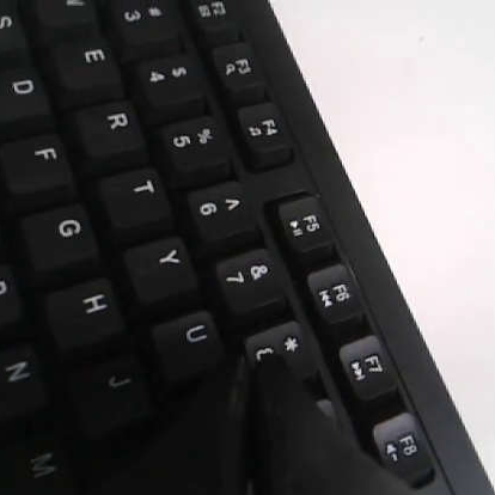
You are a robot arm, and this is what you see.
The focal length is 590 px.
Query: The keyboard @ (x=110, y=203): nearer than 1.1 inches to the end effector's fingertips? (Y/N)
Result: N.
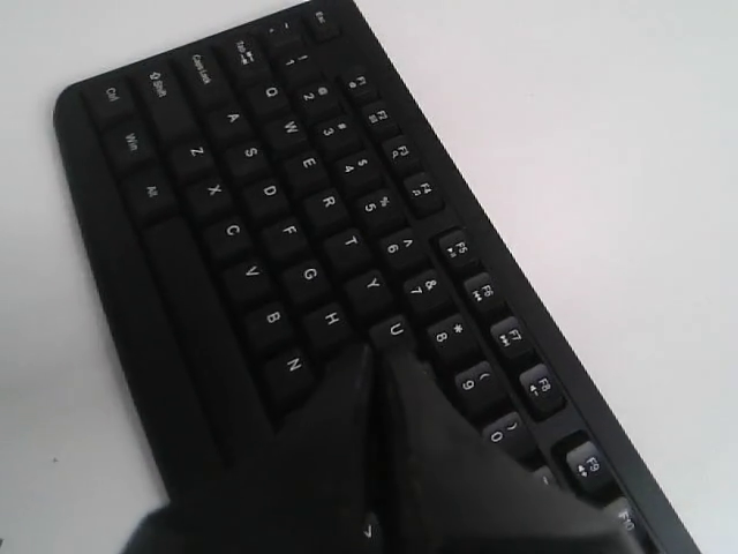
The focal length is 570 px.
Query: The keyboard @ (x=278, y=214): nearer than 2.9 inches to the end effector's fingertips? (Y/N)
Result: N.
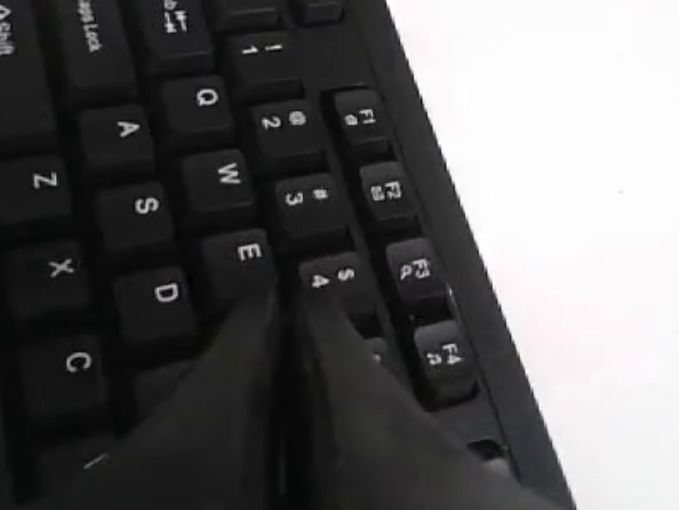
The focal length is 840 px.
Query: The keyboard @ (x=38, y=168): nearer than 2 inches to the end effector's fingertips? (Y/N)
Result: N.
